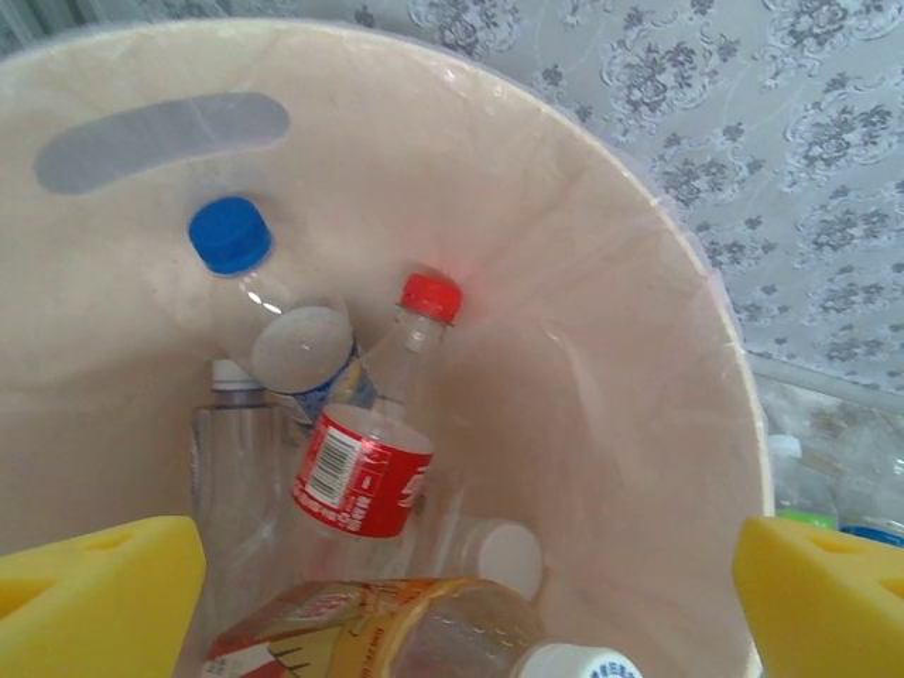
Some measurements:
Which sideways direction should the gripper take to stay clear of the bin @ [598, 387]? Left
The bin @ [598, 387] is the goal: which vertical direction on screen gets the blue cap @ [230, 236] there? Down
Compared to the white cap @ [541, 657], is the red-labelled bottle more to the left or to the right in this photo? Left
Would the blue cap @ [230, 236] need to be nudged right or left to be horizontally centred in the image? Right
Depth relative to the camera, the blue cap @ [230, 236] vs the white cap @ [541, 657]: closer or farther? Farther
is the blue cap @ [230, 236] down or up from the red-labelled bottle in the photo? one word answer Up
